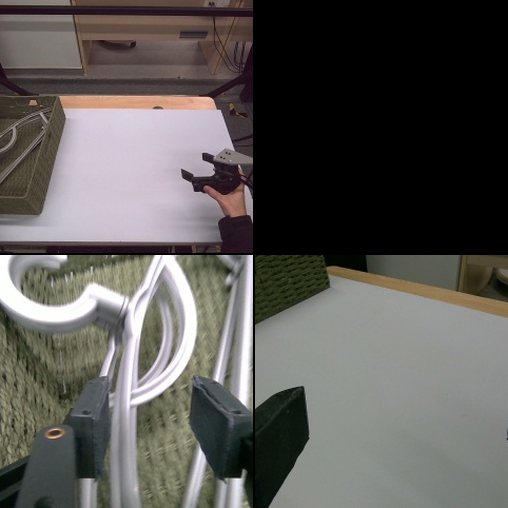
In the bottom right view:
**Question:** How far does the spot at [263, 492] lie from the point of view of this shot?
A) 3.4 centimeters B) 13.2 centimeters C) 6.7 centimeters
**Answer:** C) 6.7 centimeters

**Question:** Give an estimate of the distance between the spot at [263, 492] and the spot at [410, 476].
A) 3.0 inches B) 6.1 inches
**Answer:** B) 6.1 inches

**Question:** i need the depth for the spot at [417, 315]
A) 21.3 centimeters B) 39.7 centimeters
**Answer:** B) 39.7 centimeters

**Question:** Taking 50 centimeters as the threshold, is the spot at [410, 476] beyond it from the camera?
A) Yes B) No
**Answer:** B) No

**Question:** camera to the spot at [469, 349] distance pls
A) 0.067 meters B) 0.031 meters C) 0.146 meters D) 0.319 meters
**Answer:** D) 0.319 meters

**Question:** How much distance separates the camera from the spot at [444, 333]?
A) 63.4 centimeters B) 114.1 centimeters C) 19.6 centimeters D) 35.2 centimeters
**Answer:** D) 35.2 centimeters

